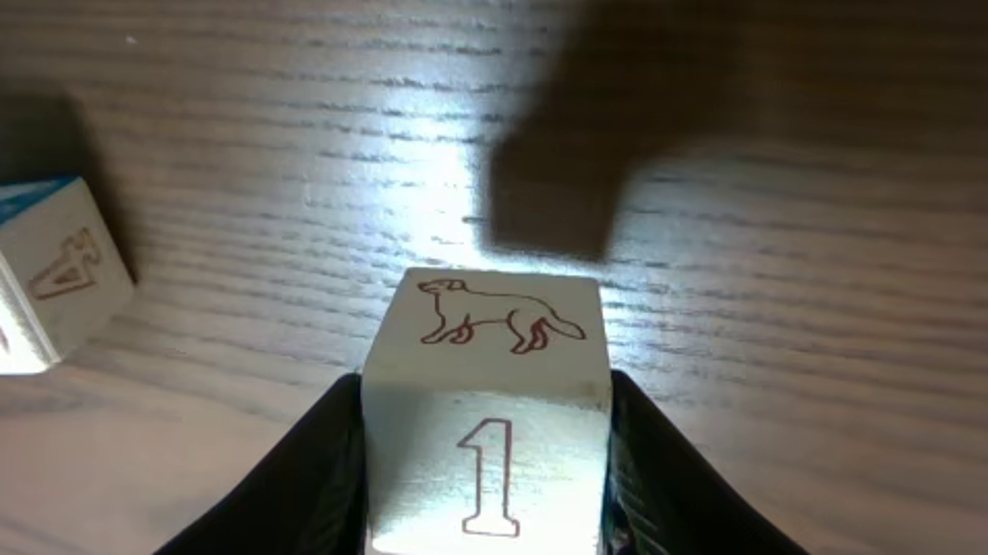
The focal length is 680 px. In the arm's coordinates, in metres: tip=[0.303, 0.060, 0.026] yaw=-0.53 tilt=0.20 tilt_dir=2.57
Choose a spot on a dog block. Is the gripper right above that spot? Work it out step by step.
Dog block: at (487, 365)
Spot straight below the gripper: (472, 432)
Gap right in the image ≈ 0.003 m
Gap up in the image ≈ 0.015 m
Image right, in the arm's axes = (cos(yaw), sin(yaw)) = (cos(-0.53), sin(-0.53)) = (0.863, -0.506)
Image up, in the arm's axes = (-sin(yaw), cos(yaw)) = (0.506, 0.863)
Move = gap right * image right + gap up * image up = 0.003 * (0.863, -0.506) + 0.015 * (0.506, 0.863) = (0.010, 0.011) m
New position = tip + move = (0.303, 0.060) + (0.010, 0.011) = (0.313, 0.071) m
Length of the move = sqrt(0.010^2 + 0.011^2) = 0.015 m
Lined up (within 0.02 m)? 0.015 < 0.02, so yes
